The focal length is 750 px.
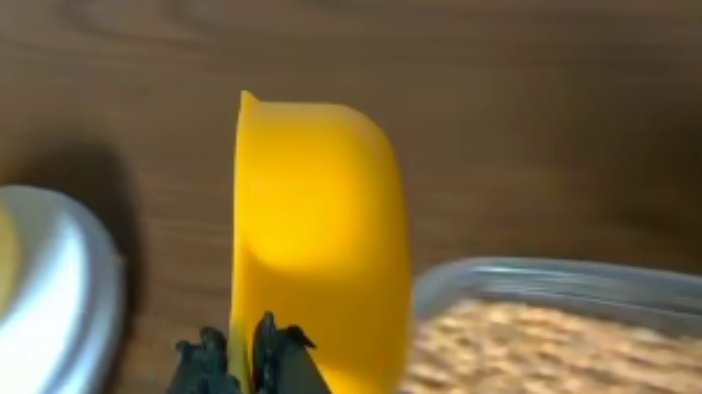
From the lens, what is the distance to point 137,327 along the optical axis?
385mm

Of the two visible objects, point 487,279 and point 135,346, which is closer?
point 487,279

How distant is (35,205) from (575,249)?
10.63 inches

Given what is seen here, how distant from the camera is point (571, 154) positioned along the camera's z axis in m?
0.37

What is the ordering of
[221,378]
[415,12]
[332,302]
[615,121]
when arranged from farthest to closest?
[415,12] > [615,121] > [332,302] > [221,378]

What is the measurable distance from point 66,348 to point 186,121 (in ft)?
0.50

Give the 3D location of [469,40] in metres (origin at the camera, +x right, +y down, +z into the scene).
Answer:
(0.061, -0.084, 0.410)

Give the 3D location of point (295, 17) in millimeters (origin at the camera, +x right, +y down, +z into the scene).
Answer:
(-34, -109, 452)

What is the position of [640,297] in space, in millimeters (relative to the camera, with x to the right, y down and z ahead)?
(91, 31, 262)

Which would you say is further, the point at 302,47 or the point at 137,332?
the point at 302,47

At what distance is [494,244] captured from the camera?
356mm

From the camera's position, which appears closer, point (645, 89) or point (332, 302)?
point (332, 302)

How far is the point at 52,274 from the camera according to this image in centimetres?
36.6

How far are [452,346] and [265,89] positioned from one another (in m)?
0.21

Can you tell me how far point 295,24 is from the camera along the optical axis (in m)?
0.45

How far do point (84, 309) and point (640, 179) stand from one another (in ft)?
0.86

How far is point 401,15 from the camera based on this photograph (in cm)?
43.1

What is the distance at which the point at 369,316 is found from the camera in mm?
125

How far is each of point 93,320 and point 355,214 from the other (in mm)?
274

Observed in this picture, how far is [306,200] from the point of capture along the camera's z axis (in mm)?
125

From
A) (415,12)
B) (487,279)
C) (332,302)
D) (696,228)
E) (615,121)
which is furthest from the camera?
(415,12)

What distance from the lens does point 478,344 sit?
10.94 inches

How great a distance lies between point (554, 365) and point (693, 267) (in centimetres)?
9.2
